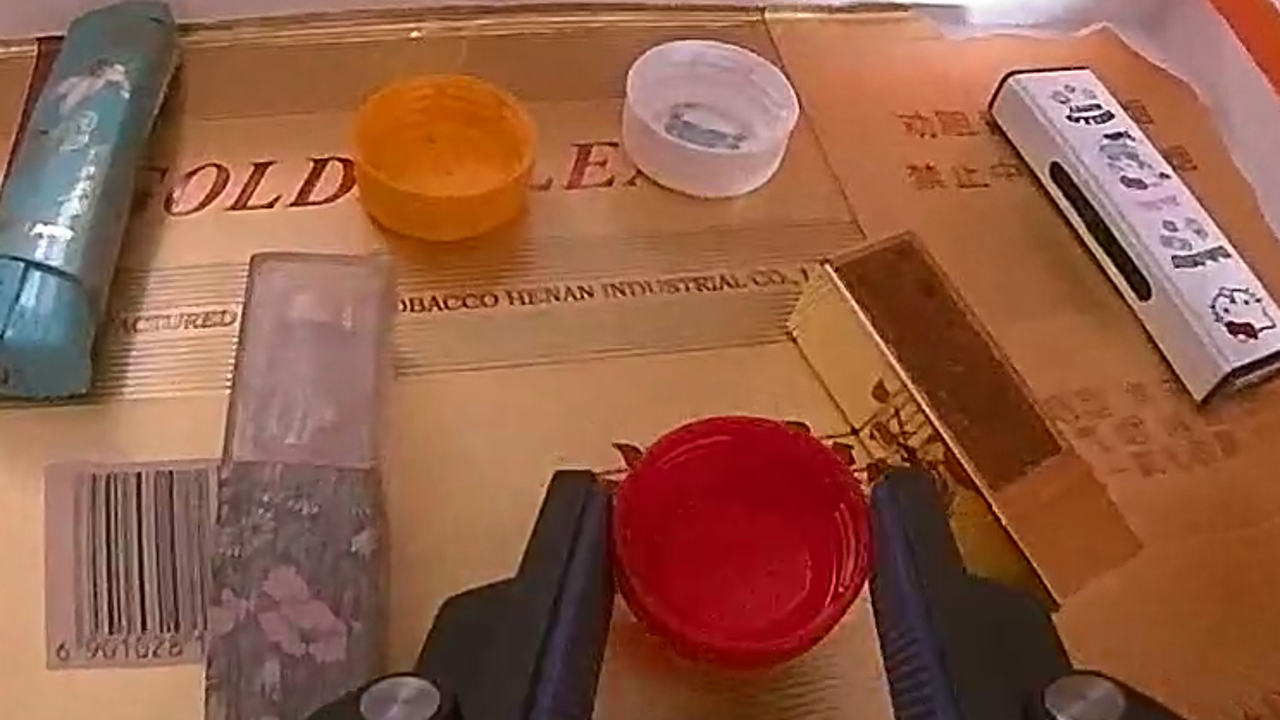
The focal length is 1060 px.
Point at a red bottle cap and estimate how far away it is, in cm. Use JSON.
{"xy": [741, 527], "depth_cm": 12.6}
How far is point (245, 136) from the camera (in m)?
0.168
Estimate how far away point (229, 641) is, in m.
0.097
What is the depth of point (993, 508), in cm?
13.3
